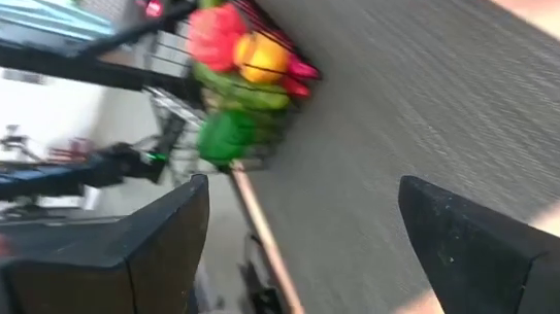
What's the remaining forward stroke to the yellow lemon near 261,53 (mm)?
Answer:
285 mm.
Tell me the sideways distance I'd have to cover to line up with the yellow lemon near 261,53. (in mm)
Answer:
30 mm to the left.
